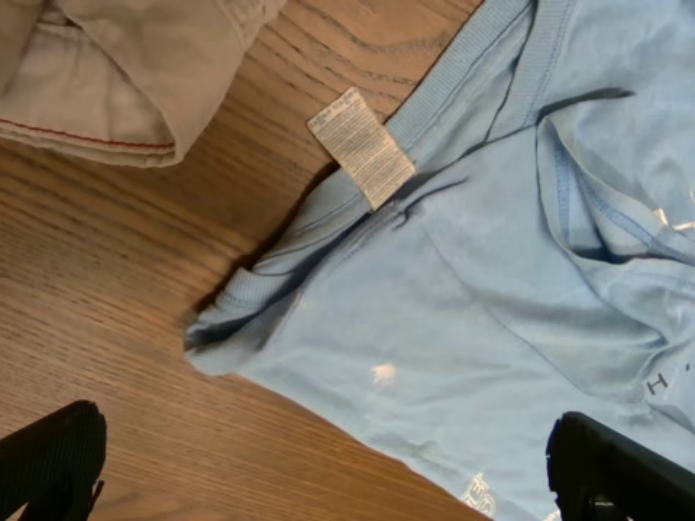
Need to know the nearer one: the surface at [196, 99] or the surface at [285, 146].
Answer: The surface at [196, 99]
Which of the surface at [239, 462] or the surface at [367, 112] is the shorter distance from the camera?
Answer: The surface at [367, 112]
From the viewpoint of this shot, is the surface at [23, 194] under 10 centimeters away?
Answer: No
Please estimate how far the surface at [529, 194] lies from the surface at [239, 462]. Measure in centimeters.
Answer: 21.3 centimeters
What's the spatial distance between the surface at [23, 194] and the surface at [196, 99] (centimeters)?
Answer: 10.1 centimeters
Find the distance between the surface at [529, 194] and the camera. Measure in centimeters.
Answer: 23.5 centimeters
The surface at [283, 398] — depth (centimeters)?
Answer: 25.4 centimeters
